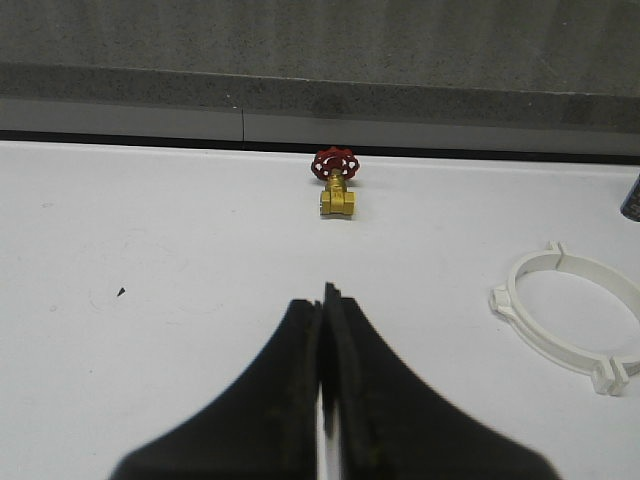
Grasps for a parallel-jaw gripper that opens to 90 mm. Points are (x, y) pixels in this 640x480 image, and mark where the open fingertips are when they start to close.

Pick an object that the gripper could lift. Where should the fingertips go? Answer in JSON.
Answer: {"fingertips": [[305, 201], [365, 200]]}

